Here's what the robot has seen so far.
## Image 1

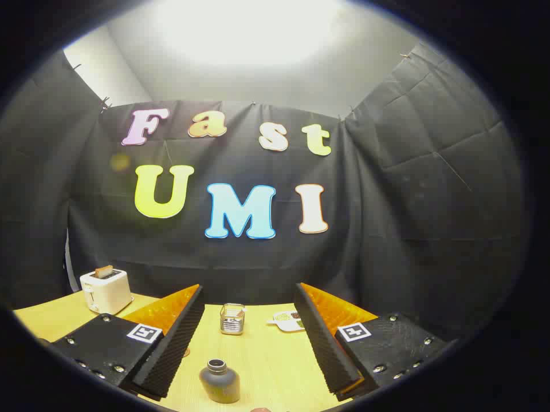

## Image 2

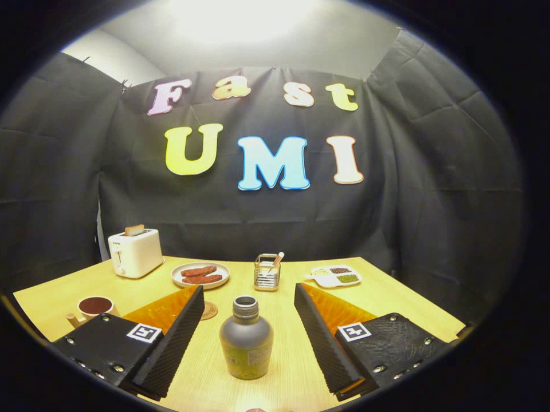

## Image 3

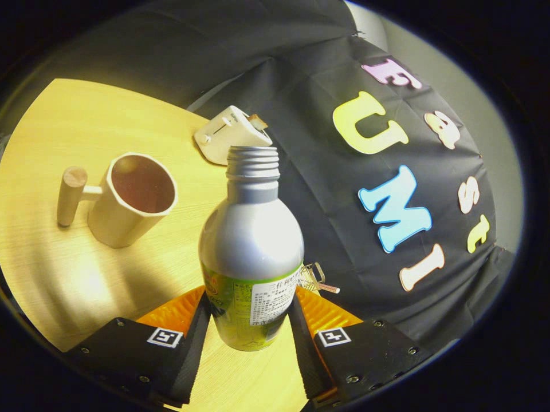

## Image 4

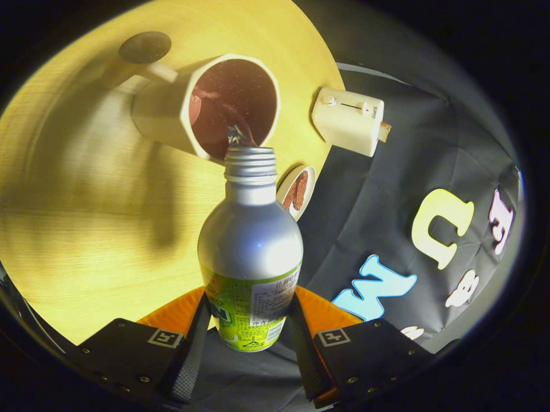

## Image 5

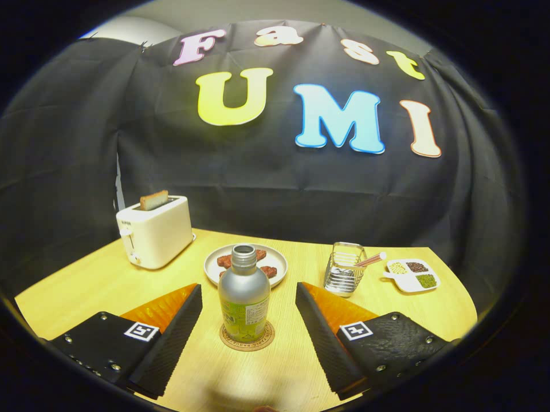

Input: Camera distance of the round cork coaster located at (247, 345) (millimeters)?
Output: 206 millimetres
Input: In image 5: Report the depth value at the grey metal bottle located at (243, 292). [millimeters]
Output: 163 millimetres
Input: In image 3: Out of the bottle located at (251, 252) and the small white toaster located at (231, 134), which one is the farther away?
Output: the small white toaster
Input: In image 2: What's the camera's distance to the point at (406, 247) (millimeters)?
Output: 661 millimetres
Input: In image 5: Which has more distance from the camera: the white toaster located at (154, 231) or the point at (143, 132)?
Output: the point at (143, 132)
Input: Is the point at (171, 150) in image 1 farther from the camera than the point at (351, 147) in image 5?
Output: yes
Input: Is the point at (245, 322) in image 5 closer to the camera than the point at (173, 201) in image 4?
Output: yes
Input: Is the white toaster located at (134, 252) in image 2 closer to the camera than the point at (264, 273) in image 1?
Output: yes
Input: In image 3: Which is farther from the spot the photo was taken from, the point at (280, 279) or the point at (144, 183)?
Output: the point at (144, 183)
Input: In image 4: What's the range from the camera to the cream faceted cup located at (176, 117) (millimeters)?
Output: 97 millimetres
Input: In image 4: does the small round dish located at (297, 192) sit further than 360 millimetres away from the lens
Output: yes
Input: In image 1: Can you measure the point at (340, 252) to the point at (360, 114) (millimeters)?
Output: 978 millimetres
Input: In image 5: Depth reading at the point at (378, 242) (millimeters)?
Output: 632 millimetres
